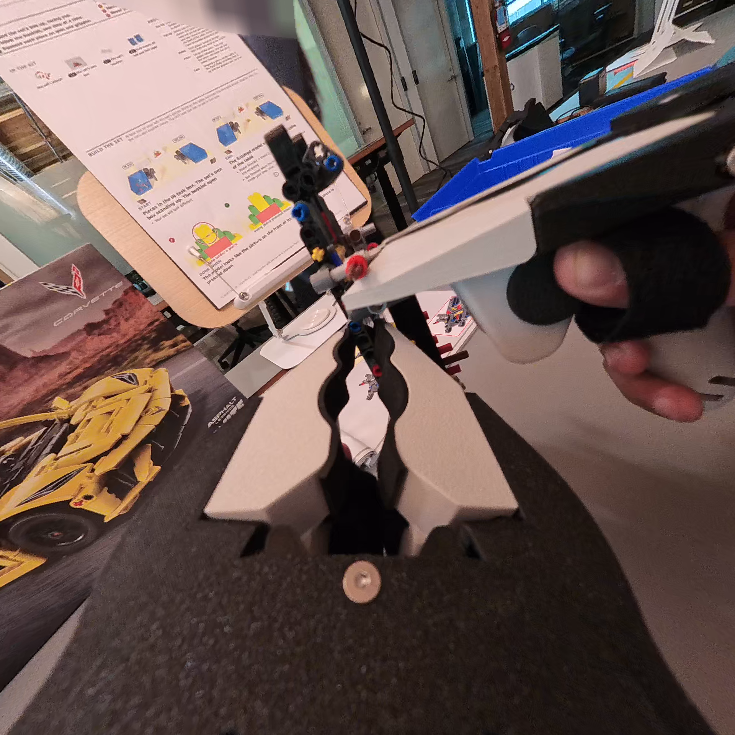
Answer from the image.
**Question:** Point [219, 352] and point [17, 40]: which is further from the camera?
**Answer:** point [219, 352]

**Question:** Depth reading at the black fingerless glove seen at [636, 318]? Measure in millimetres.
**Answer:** 83

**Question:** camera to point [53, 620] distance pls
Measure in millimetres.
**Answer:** 304

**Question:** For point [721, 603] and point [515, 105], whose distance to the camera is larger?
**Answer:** point [515, 105]

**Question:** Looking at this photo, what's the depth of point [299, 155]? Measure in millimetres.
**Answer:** 117

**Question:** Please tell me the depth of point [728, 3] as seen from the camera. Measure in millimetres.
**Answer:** 1582

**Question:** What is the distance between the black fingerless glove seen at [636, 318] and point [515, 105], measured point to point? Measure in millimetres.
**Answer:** 5531

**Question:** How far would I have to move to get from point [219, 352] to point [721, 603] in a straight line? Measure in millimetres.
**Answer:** 3135

